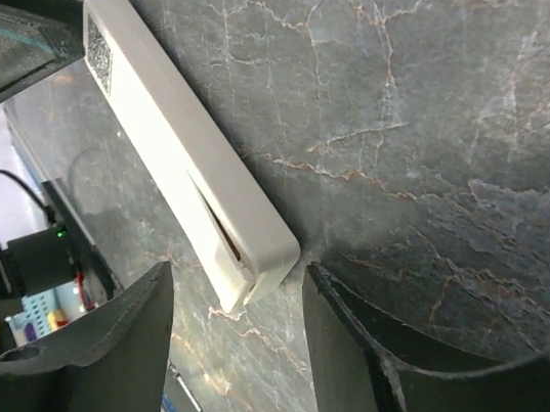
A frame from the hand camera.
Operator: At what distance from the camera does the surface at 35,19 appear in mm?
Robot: 174 mm
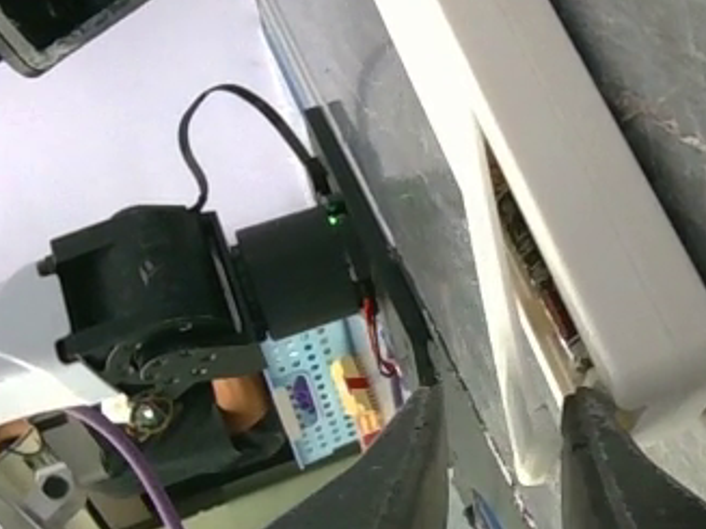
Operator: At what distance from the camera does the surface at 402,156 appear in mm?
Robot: 352 mm
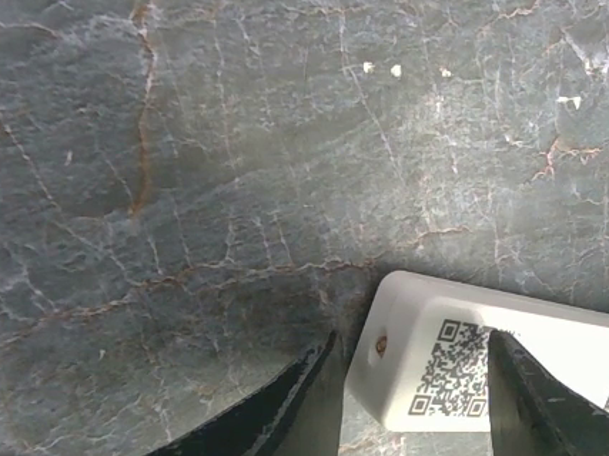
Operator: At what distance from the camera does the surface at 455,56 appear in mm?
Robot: 143 mm
